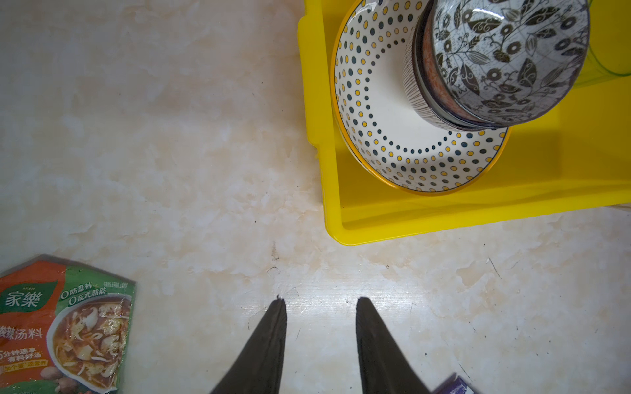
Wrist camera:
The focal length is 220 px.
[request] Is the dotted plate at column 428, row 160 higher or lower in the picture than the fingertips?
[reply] Higher.
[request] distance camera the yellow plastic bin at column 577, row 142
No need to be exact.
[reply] 0.29 m.
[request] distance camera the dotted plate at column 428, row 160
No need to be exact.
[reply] 0.25 m.
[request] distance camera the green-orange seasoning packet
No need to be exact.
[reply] 0.22 m.
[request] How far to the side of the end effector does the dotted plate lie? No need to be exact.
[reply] Right by 0.12 m.
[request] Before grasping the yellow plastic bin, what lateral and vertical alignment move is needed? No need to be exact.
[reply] Right by 0.34 m and up by 0.01 m.
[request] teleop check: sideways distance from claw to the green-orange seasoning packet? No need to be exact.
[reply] Left by 0.26 m.
